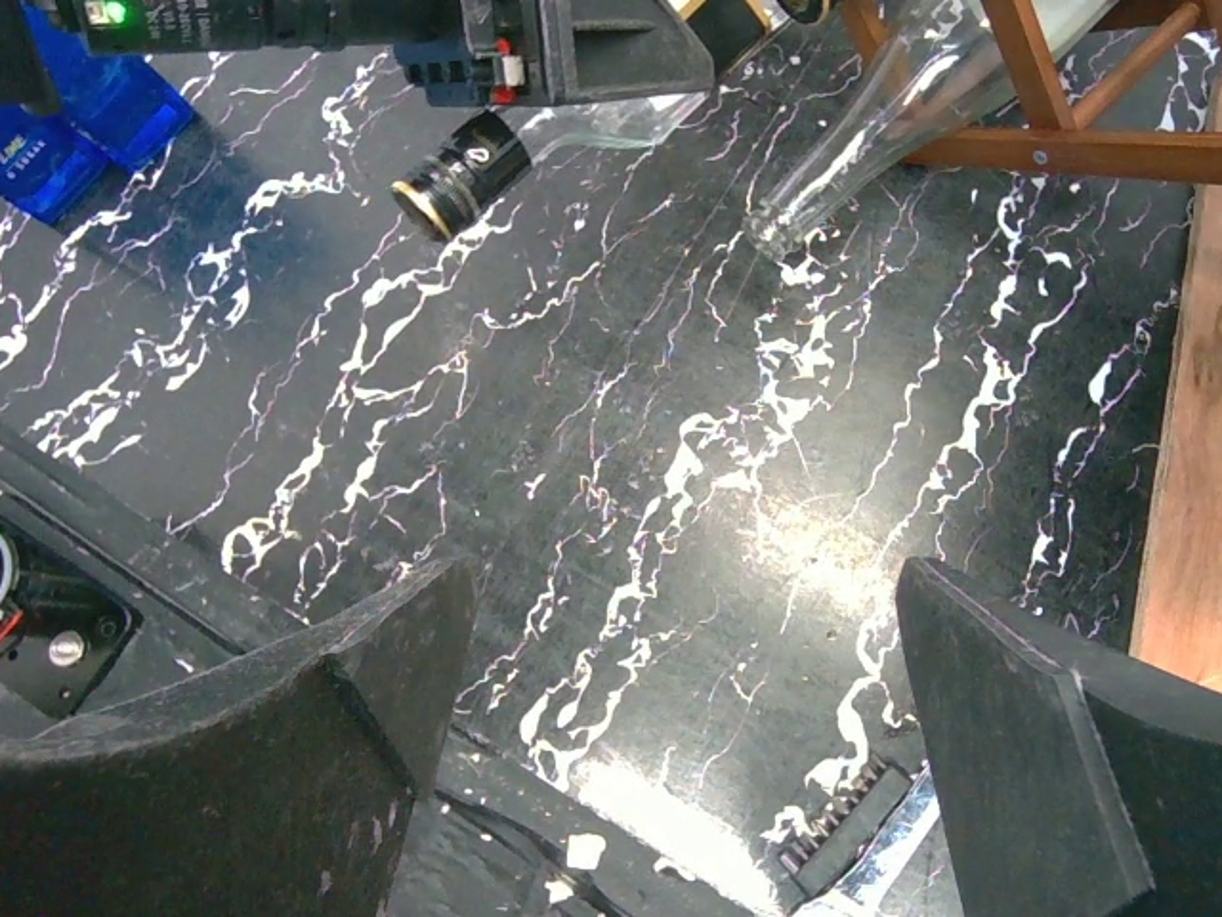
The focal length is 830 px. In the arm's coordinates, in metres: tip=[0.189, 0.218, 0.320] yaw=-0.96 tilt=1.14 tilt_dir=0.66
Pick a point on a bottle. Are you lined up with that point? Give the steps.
Bottle: at (938, 85)
Spot straight below the gripper: (740, 649)
Error right in the picture: about 0.106 m
Error up in the picture: about 0.268 m
Picture right, in the arm's axes = (cos(yaw), sin(yaw)) = (cos(-0.96), sin(-0.96)) = (0.574, -0.819)
Picture up, in the arm's axes = (-sin(yaw), cos(yaw)) = (0.819, 0.574)
Move = error right * picture right + error up * picture up = 0.106 * (0.574, -0.819) + 0.268 * (0.819, 0.574) = (0.280, 0.067) m
New position = tip + move = (0.189, 0.218) + (0.280, 0.067) = (0.469, 0.285) m
Length of the move = sqrt(0.280^2 + 0.067^2) = 0.288 m
Lined up (within 0.02 m)? 0.288 >= 0.02, so no
